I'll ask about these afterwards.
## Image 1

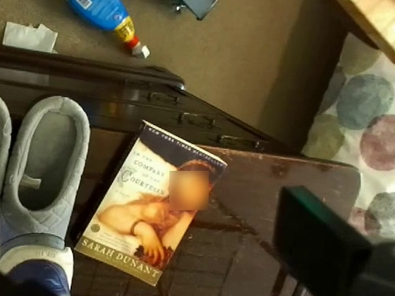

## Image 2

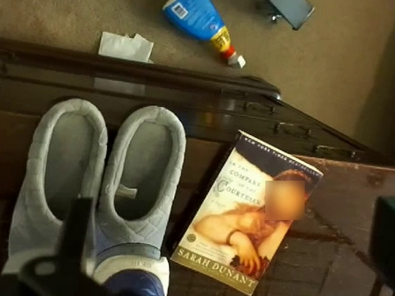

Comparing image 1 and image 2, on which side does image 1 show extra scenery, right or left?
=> right
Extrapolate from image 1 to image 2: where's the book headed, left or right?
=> right
